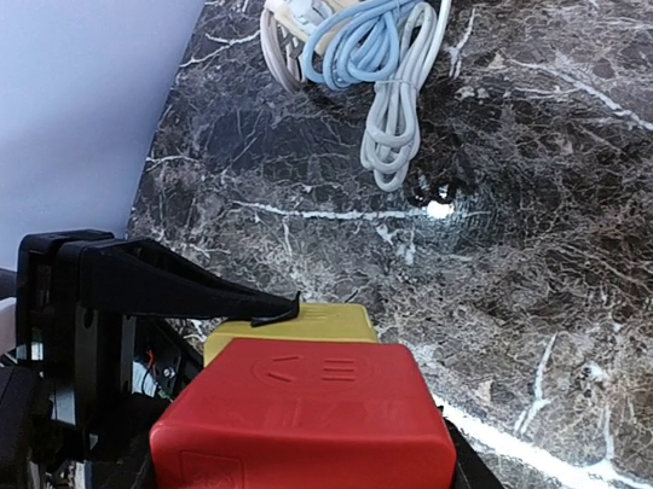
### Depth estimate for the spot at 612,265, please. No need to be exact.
0.22 m.

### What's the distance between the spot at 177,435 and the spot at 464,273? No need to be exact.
0.25 m.

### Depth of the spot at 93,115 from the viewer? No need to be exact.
0.55 m.

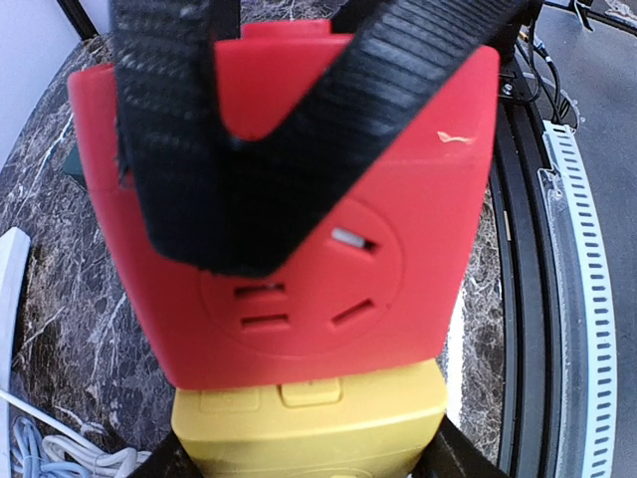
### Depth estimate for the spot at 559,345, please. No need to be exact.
0.23 m.

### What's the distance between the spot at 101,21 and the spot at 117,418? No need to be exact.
0.77 m.

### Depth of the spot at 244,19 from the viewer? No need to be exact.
0.44 m.

